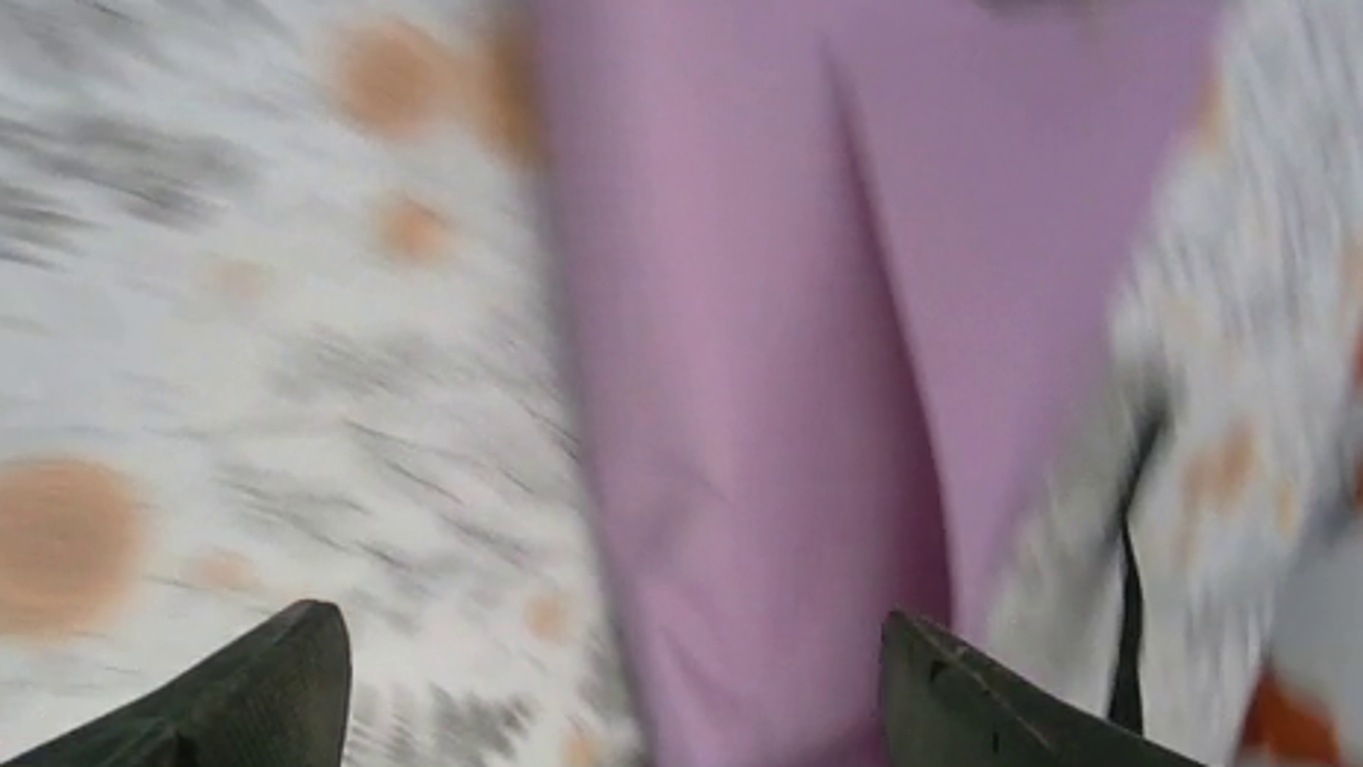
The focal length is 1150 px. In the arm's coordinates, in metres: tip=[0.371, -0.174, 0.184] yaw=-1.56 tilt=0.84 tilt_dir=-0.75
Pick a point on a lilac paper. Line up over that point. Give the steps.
Lilac paper: pixel (856, 180)
Where the gripper would land: (183, 395)
Error right in the picture ≈ 0.173 m
Error up in the picture ≈ 0.049 m
Picture right, in the arm's axes = (cos(yaw), sin(yaw)) = (cos(-1.56), sin(-1.56)) = (0.011, -1.000)
Picture up, in the arm's axes = (-sin(yaw), cos(yaw)) = (1.000, 0.011)
Move = error right × picture right + error up × picture up = 0.173 × (0.011, -1.000) + 0.049 × (1.000, 0.011) = (0.051, -0.172) m
New position = tip + move = (0.371, -0.174) + (0.051, -0.172) = (0.422, -0.346) m
Distance to move = √(0.051² + (-0.172)²) = 0.179 m
Already lined up (within 0.02 m)? 0.179 ≥ 0.02, so no
